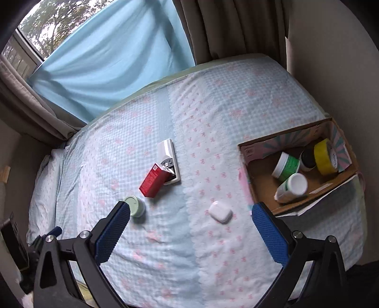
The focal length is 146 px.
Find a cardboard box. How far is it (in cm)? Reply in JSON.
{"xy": [263, 187], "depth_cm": 34.8}
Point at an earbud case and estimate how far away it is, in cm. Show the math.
Position in the image: (220, 211)
Edge pixels: (214, 219), (226, 203)
Apparent size = √((226 - 214)² + (219 - 203)²) = 20 px
Physical size ≈ 5.1 cm
Depth = focal length × physical size / apparent size = 146 × 5.1 / 20 = 37.2 cm
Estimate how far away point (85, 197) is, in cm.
56.6
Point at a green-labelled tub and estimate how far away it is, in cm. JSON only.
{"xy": [285, 165], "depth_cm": 29.1}
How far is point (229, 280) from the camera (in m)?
0.27
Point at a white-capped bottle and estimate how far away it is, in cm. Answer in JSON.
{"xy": [292, 187], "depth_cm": 23.2}
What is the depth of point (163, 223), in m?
0.41
